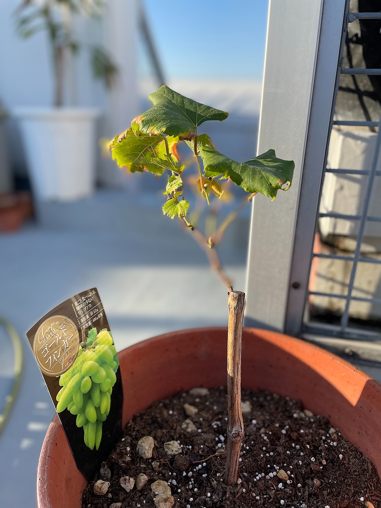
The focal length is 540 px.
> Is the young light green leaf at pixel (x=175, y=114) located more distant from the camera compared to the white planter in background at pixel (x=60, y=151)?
Nope.
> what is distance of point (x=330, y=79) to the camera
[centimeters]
I'd say 58.9 centimeters.
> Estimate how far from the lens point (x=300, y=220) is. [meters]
Approximately 0.652 meters.
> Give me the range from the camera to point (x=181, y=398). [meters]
Roughly 0.666 meters from the viewpoint.
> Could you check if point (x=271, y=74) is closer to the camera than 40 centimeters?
Nope.
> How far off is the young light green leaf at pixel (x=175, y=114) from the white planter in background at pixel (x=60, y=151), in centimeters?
roughly 109.5 centimeters
